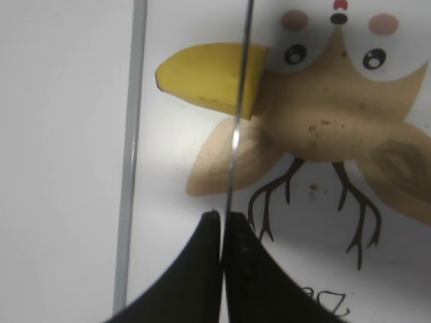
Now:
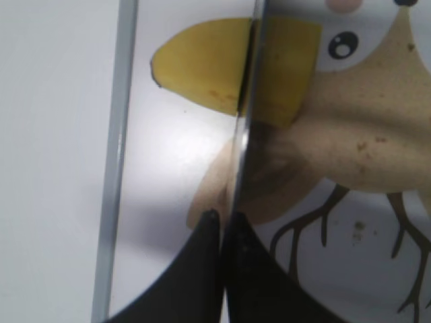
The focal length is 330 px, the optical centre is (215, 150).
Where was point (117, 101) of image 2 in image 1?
[131, 101]
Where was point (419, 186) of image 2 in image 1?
[356, 156]
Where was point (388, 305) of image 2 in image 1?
[338, 247]
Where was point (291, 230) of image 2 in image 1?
[264, 193]
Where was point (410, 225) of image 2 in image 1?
[351, 185]
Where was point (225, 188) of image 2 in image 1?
[214, 163]
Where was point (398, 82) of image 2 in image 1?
[336, 80]
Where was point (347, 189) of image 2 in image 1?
[303, 160]
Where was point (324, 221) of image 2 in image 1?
[287, 185]
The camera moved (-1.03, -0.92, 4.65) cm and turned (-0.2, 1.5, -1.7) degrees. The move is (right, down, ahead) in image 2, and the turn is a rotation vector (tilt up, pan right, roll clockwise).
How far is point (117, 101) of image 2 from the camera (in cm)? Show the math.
In image 1: (131, 101)
Lens distortion: small
Without the rotation = (131, 101) rotated by (0.2, -1.5, 1.7) degrees = (123, 97)
Shift in x = 123 - 117 = 6 px, too small to triangulate
Depth ~ 14.0 cm
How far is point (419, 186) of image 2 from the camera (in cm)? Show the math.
In image 1: (356, 156)
Lens distortion: small
Without the rotation = (356, 156) rotated by (0.2, -1.5, 1.7) degrees = (346, 159)
Shift in x = 346 - 419 = -73 px
Pixels from centre = 346 - 215 = 131 px
Depth = (focal length * move right - pixels from centre * move ahead) / shift = (330 * (-1.03) - 131 * 4.65) / (-73) = (-339.9 - 609.15) / (-73) = -949.05 / (-73) = 13.0 cm
